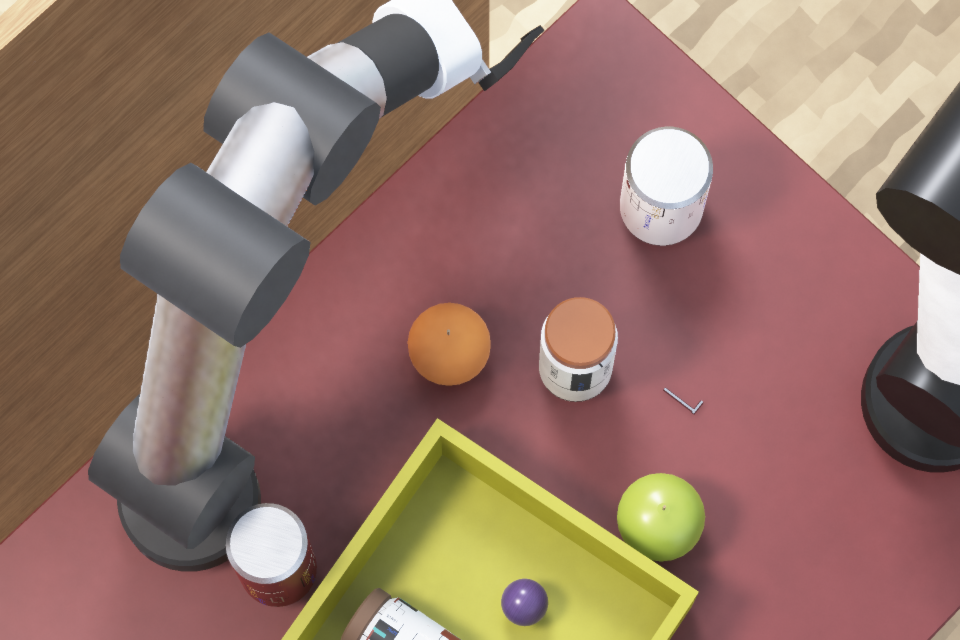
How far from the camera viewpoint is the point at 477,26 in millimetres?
2663

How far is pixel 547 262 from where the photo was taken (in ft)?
7.238

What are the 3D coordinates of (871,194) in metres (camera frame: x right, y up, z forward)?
(0.460, 0.147, 2.938)

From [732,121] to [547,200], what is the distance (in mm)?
182

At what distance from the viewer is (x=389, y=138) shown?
8.915ft

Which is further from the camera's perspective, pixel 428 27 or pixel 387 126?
pixel 387 126

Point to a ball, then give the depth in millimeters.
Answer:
[524,602], 2081 millimeters

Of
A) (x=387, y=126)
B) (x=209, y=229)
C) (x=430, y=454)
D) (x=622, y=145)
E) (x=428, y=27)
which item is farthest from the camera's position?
(x=387, y=126)

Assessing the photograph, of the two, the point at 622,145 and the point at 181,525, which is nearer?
the point at 181,525

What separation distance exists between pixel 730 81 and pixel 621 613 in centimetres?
102.6

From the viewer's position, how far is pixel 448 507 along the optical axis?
214.3cm

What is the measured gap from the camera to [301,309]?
2195mm

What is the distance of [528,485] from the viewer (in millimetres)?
2075

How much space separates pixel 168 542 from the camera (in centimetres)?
210.3

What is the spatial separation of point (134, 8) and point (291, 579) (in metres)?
0.474

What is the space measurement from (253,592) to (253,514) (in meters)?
0.086

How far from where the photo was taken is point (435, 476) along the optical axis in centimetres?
215.1

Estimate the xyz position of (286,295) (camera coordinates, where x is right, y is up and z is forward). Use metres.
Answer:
(-0.139, 0.018, 1.794)
